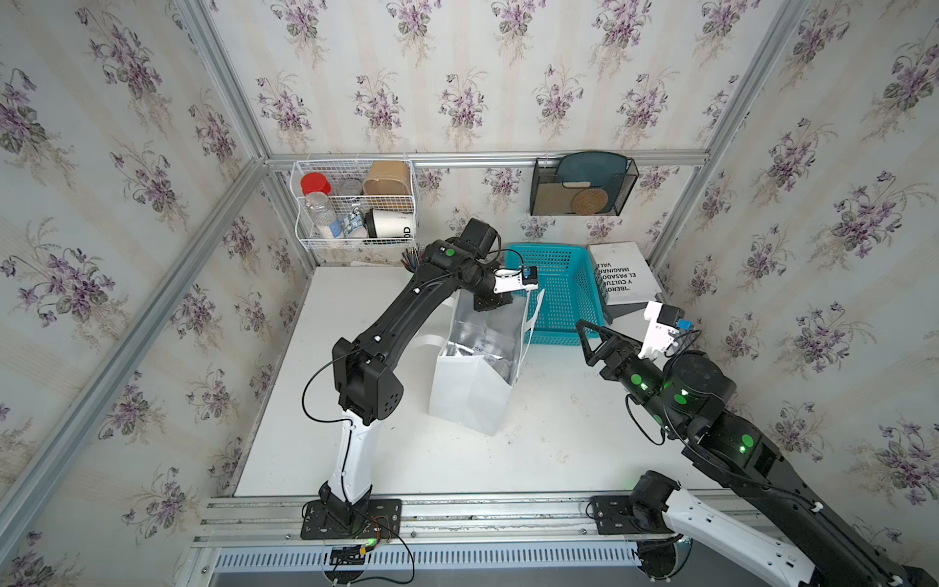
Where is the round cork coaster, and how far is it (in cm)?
(585, 201), 99.3 cm
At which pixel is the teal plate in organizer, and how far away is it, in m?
(595, 170), 0.945 m
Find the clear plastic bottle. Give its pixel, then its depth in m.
(322, 216), 0.933 m
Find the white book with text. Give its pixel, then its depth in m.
(626, 276), 1.087 m
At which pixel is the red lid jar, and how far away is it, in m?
(312, 182), 0.940 m
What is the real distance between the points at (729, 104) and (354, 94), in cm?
91.6
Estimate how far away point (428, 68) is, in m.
0.830
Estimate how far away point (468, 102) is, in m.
0.892
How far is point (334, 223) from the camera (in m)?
0.931
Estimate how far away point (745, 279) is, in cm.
88.6
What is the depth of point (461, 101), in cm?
89.1
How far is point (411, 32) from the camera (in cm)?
77.9
